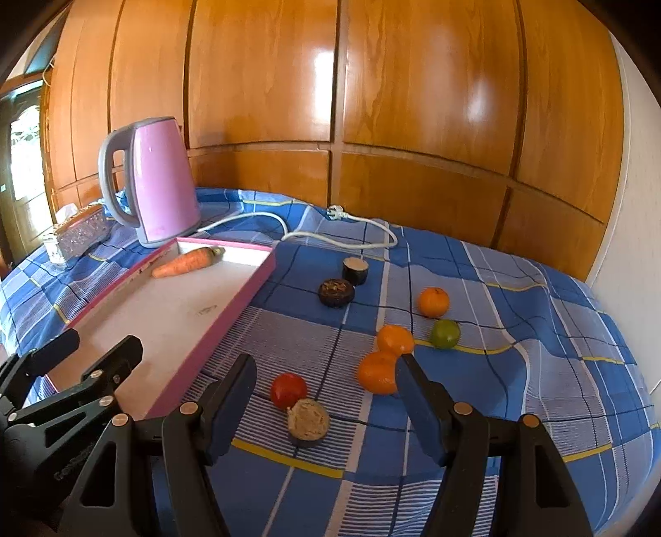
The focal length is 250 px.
(1) Looking at this photo, what's the depth of the surface at (372, 286)? [mm] Answer in JSON.
Solution: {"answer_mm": 342}
(2) Depth of the surface at (315, 474) from the viewer? [mm] Answer in JSON.
Solution: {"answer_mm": 143}
(3) What's the straight distance from the surface at (315, 474) over to the surface at (324, 329)? [mm] Answer in JSON.
Solution: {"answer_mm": 155}
